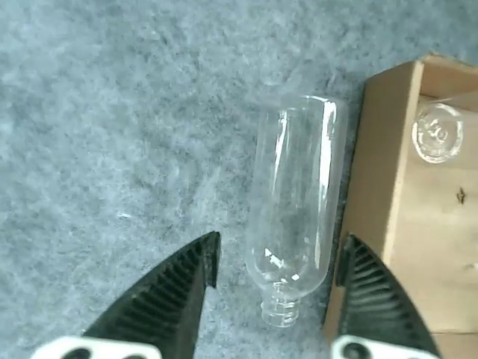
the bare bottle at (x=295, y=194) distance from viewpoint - 0.188 m
